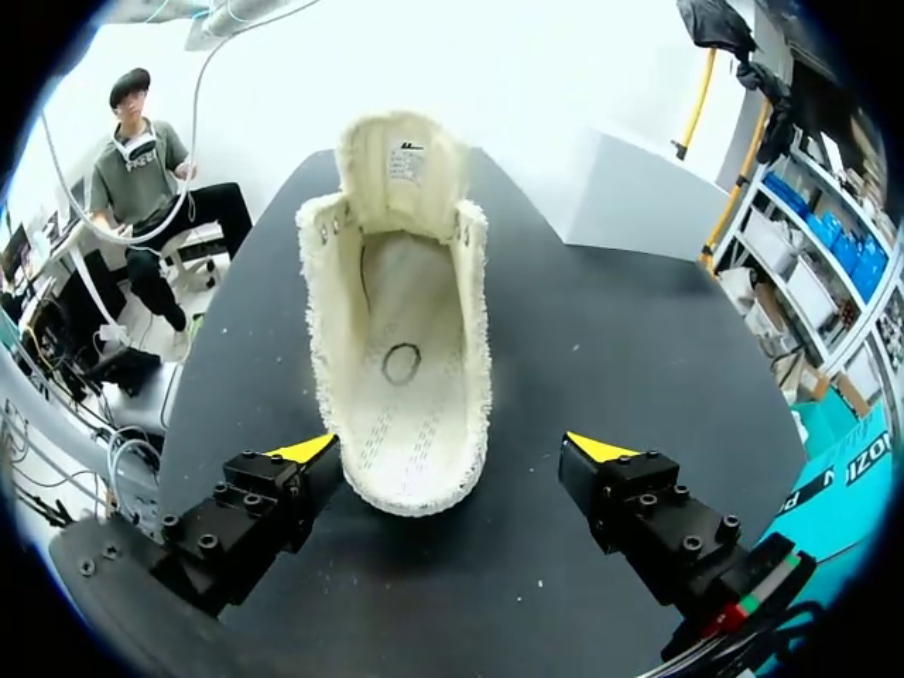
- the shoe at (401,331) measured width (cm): 8
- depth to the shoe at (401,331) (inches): 8
